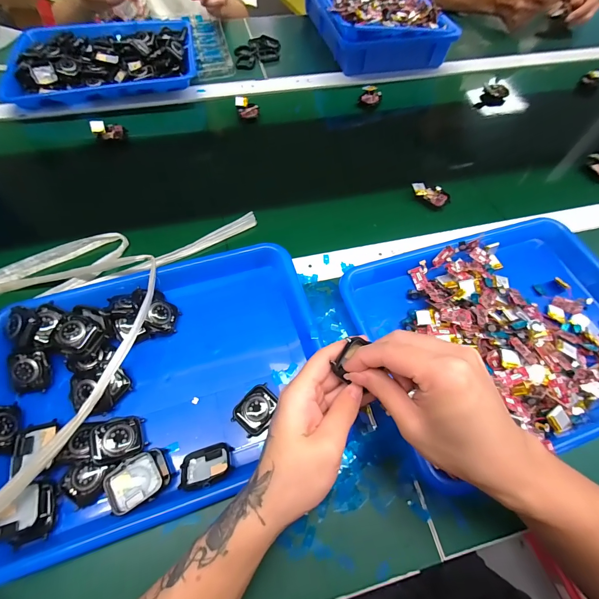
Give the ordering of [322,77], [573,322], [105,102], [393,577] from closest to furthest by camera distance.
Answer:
[393,577] < [573,322] < [105,102] < [322,77]

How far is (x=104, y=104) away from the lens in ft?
1.82

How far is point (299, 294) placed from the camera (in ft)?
1.18

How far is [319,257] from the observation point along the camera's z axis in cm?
41.8

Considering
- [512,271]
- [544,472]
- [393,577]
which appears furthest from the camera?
[512,271]

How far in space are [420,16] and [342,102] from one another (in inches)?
8.76

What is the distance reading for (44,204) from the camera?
118.0 centimetres

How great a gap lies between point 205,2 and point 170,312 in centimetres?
72.4

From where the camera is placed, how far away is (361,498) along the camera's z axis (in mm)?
293

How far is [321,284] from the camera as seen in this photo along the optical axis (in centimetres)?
40.0

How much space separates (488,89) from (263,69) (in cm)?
45.2

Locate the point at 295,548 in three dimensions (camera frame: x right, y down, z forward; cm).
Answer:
(-0.4, 21.9, 27.5)

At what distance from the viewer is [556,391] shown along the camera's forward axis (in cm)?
31.2

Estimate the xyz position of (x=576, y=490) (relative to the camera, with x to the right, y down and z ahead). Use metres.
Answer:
(0.191, 0.132, 0.216)

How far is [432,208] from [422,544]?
41.9cm

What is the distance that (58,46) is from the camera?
0.56 meters

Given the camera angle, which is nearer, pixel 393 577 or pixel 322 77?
pixel 393 577

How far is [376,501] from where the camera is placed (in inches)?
11.60

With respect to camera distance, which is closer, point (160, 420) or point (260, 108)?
point (160, 420)

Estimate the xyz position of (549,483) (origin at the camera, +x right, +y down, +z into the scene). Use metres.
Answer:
(0.162, 0.119, 0.202)

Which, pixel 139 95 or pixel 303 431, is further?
pixel 139 95

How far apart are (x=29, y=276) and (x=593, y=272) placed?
714mm

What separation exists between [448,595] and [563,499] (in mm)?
273
